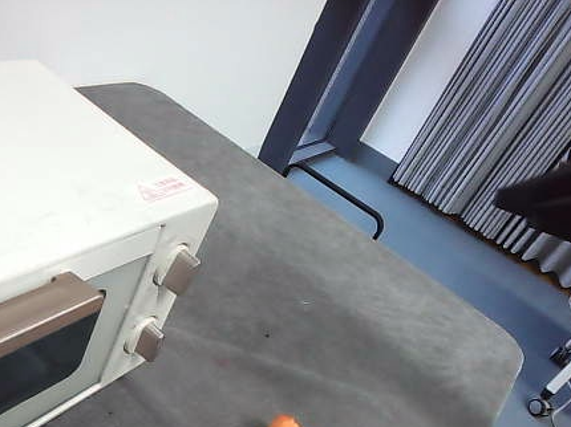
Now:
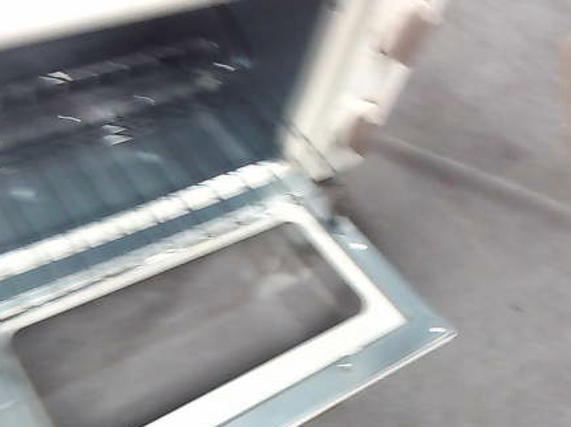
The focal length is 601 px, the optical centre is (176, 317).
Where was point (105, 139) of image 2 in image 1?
out of view
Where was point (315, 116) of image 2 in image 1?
[106, 334]
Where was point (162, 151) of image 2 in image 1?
out of view
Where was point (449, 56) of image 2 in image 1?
[204, 248]
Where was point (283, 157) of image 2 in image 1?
[81, 368]
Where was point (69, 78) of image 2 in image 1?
out of view
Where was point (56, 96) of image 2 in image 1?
out of view
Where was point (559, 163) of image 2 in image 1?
[301, 335]
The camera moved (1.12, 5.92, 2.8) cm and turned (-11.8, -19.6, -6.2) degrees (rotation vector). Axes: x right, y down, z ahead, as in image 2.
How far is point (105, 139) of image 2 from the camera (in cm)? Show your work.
Match in image 1: out of view, so can't triangulate
Depth ≈ 46.8 cm
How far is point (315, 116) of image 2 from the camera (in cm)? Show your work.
Match in image 1: (106, 334)
Lens distortion: small
Corrected for the turn = (106, 334) rotated by (11.8, 19.6, 6.2) degrees = (321, 211)
Shift in y = 211 − 116 = 95 px
Pixels from centre = 211 − 317 = -106 px
Depth = (focal length × move down − pixels from centre × move ahead) / shift = (601 × 5.92 − (-106) × 2.8) / 95 = (3557.92 − (-296.8)) / 95 = 3854.72 / 95 = 40.6 cm
